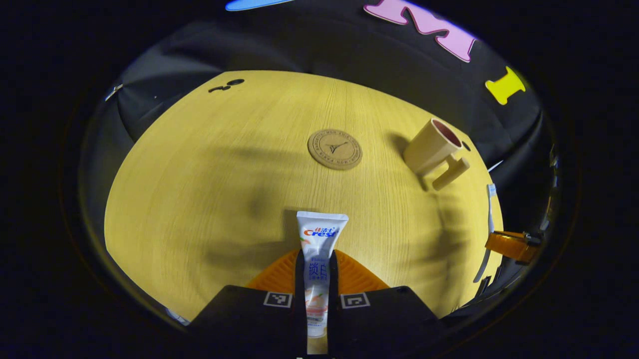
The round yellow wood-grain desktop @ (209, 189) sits 17.7 centimetres from the camera.
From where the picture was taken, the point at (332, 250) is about 13.9 centimetres away.
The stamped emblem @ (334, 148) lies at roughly 25.1 centimetres from the camera.
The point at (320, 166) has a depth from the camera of 23.2 centimetres.
